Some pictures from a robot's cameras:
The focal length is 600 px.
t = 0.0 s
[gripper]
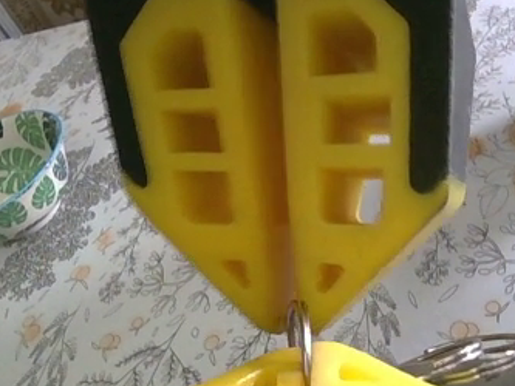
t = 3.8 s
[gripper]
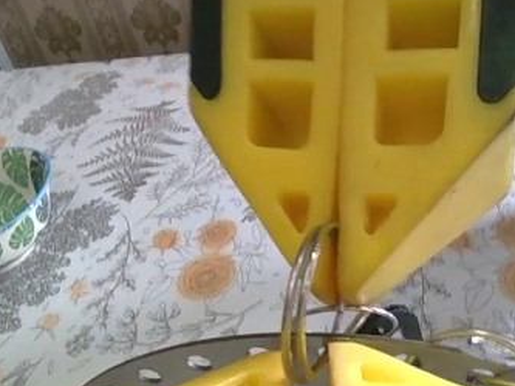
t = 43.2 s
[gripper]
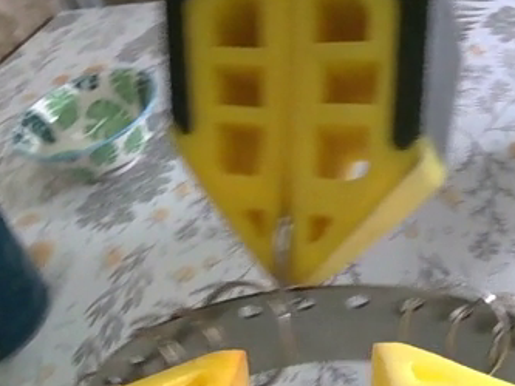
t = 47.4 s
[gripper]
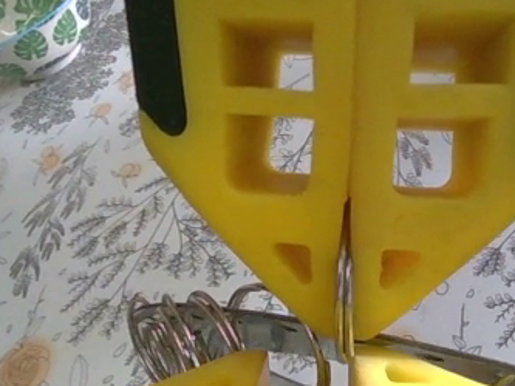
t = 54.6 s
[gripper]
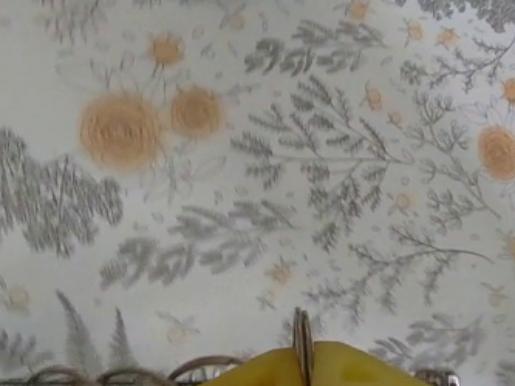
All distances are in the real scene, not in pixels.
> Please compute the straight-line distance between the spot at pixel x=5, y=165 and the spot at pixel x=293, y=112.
about 15.6 cm
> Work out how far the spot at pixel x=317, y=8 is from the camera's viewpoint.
about 37.7 cm
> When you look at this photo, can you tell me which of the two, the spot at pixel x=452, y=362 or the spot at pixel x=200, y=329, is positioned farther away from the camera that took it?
the spot at pixel x=452, y=362
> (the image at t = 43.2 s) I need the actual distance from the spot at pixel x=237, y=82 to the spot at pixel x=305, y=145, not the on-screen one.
about 1.9 cm
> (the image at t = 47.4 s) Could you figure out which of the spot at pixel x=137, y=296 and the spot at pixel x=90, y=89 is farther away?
the spot at pixel x=90, y=89
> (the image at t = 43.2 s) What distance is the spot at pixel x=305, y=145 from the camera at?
about 10.9 cm
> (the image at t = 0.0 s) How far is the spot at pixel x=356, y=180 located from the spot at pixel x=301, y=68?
about 2.1 cm
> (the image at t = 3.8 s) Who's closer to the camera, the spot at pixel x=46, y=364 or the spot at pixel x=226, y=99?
the spot at pixel x=226, y=99
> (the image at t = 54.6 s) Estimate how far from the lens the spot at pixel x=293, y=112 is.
about 35.2 cm
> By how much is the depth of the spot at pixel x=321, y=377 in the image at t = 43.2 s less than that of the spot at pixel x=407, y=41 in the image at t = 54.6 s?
8.1 cm
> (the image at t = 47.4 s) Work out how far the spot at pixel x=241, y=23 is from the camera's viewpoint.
about 6.8 cm
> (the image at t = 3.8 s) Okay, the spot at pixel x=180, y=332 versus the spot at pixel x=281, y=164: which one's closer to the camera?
the spot at pixel x=281, y=164
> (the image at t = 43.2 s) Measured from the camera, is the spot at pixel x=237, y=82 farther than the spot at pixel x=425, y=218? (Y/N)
N
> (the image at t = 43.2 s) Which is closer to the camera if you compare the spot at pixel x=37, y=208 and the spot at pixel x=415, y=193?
the spot at pixel x=415, y=193
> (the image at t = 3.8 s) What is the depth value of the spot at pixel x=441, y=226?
about 8.8 cm
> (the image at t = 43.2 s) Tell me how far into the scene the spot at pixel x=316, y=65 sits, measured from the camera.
about 10.5 cm
